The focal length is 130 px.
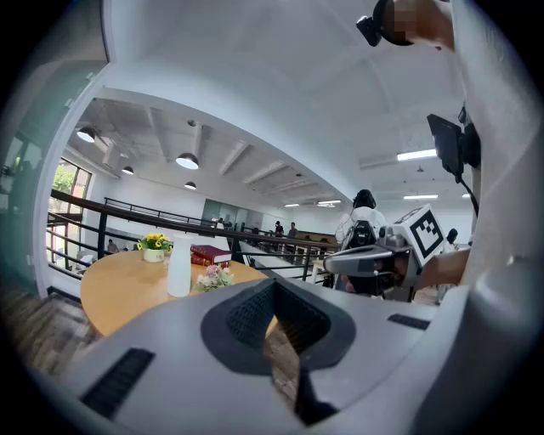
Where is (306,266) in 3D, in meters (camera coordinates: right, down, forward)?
(0.537, 0.766, 1.926)

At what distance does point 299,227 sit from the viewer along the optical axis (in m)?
5.882

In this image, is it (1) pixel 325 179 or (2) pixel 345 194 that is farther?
(2) pixel 345 194

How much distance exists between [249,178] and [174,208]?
3545 mm

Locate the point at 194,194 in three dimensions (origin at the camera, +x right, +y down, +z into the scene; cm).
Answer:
(-351.2, -104.0, 520.9)

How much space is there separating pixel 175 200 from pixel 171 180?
904mm

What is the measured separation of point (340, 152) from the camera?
266.3cm

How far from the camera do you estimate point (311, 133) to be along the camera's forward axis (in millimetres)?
2016

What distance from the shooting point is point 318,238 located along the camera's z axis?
5588 mm

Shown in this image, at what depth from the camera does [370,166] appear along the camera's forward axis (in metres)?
3.111

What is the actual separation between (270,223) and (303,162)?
4.370m

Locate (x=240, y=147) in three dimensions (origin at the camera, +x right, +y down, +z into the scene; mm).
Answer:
(-1026, -2251, 3715)

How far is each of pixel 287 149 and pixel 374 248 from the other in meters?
1.742

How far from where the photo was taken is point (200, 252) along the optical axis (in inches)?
30.67

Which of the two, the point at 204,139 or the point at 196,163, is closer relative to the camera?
the point at 196,163

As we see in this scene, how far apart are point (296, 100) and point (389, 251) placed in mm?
2563

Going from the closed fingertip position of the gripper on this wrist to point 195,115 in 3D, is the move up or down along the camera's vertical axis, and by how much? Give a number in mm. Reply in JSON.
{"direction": "up", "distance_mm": 1150}

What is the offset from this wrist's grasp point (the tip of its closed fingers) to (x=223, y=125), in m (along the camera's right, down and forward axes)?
(-0.553, -1.082, 1.078)

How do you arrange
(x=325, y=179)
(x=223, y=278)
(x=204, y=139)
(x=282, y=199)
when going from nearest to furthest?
(x=223, y=278), (x=325, y=179), (x=204, y=139), (x=282, y=199)

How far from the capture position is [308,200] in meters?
5.795

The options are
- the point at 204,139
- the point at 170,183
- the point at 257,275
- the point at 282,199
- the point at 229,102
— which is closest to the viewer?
the point at 257,275

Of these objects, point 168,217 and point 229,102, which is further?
point 168,217

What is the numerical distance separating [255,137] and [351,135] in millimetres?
2470

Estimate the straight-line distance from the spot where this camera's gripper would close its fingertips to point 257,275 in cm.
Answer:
77.1

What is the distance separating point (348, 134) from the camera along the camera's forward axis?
239.2 cm

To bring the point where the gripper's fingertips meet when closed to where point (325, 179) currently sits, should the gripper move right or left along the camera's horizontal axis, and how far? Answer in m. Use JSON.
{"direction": "right", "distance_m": 0.911}

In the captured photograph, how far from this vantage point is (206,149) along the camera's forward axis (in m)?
4.021
